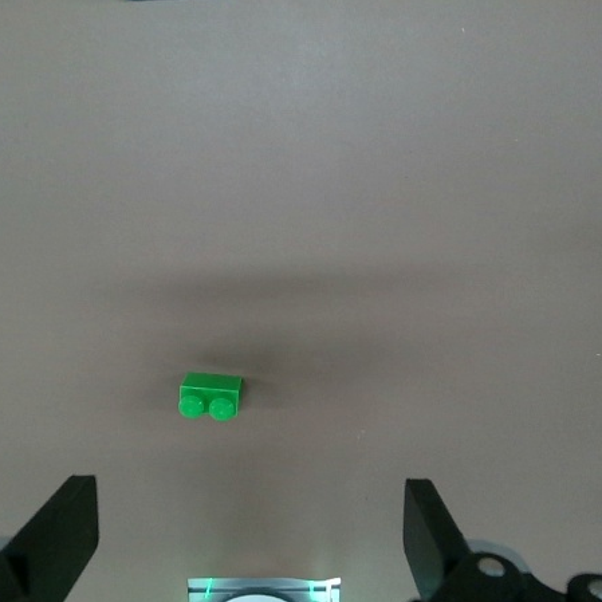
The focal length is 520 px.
[request] how far ahead of the gripper tips is the green two-stud brick along its axis
1: 78.5 cm
2: 37.1 cm
[reply] 2
[request] Is the green two-stud brick sitting left or right of the fingertips?
1: left
2: right
[reply] 1
